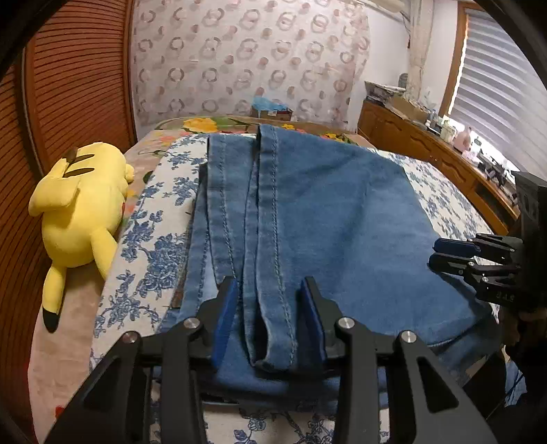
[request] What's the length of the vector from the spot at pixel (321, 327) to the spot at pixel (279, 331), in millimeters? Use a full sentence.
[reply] The spot at pixel (321, 327) and the spot at pixel (279, 331) sit about 35 millimeters from each other.
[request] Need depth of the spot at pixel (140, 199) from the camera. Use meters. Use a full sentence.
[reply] Measured from the camera, the spot at pixel (140, 199) is 0.221 meters away.
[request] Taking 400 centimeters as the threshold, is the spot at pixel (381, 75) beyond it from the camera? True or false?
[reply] False.
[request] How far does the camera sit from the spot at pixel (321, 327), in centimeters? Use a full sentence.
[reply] The z-distance from the camera to the spot at pixel (321, 327) is 7.6 centimeters.
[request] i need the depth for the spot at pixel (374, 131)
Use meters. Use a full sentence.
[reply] The camera is separated from the spot at pixel (374, 131) by 1.891 meters.
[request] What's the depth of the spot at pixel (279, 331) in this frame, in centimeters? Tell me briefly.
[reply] The spot at pixel (279, 331) sits 10.3 centimeters from the camera.
